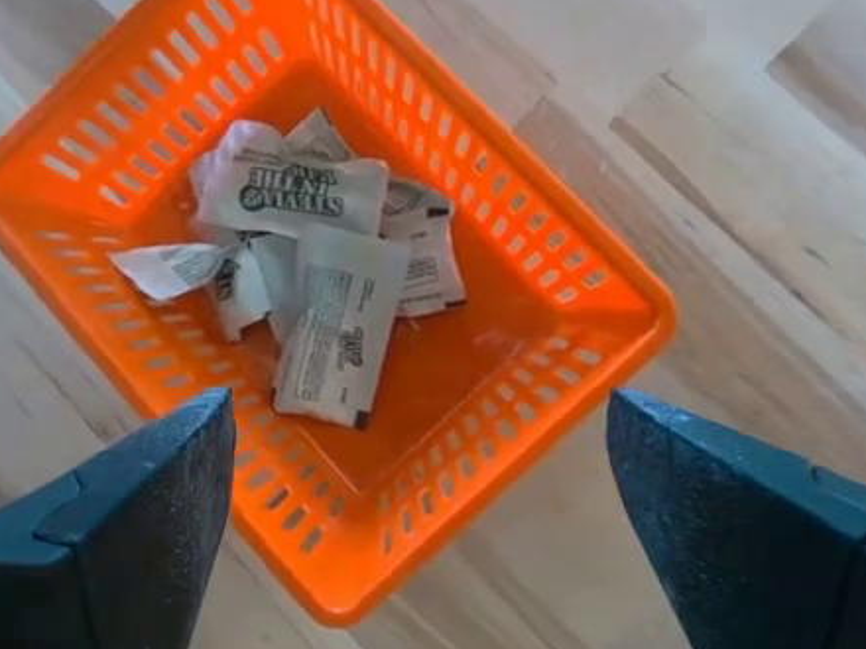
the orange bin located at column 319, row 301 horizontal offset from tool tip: left 0.026 m
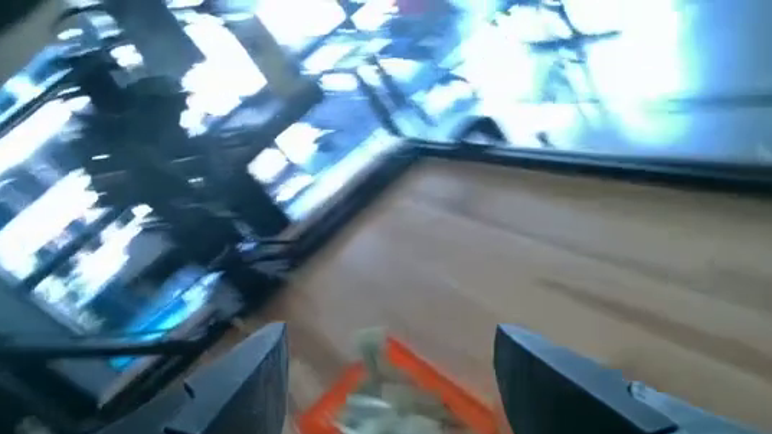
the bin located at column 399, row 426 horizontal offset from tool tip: right 0.023 m
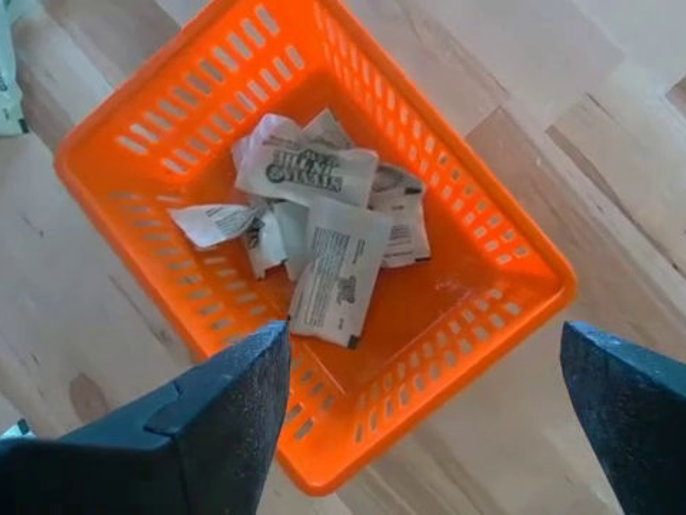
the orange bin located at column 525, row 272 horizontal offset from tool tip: right 0.039 m
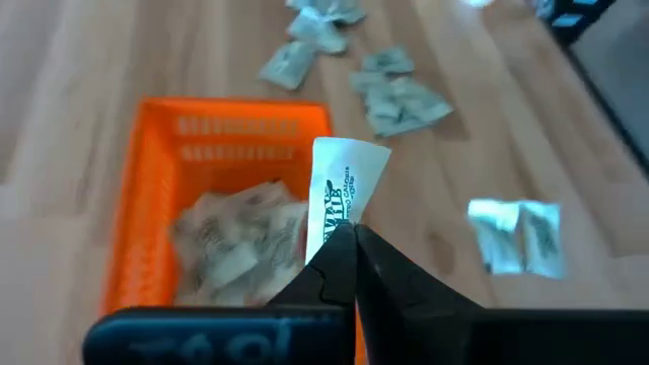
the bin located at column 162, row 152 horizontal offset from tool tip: left 0.115 m
